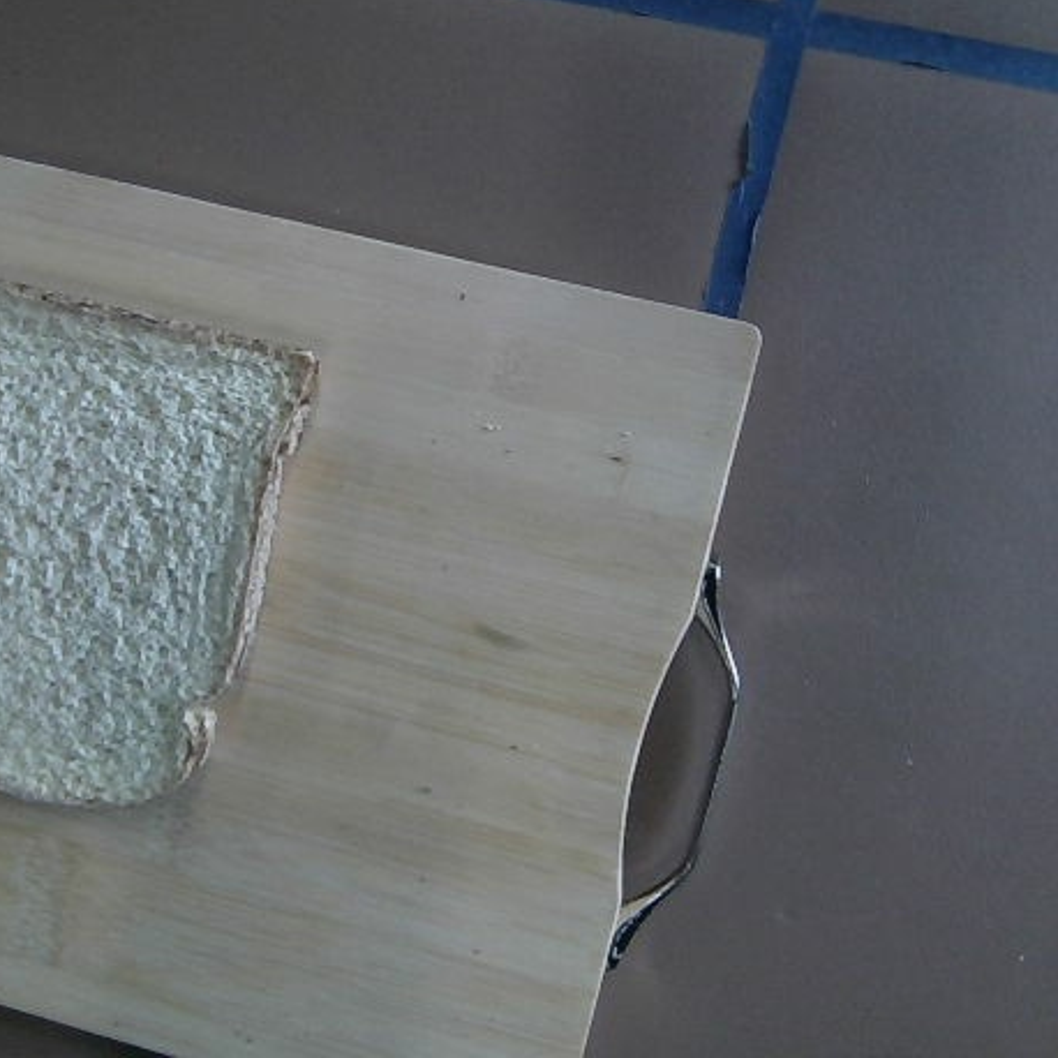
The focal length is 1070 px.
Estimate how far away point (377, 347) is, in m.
0.302
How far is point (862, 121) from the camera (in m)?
0.298
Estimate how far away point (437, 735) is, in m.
0.301
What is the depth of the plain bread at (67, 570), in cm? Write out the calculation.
True size ≈ 14.3 cm
Endpoints: (16, 795), (127, 313)
Size in the image = √((127 - 16)² + (795 - 313)²) = 495 px
Distance = focal length · true size / size in the image = 1070 · 14.3 / 495 = 30.9 cm
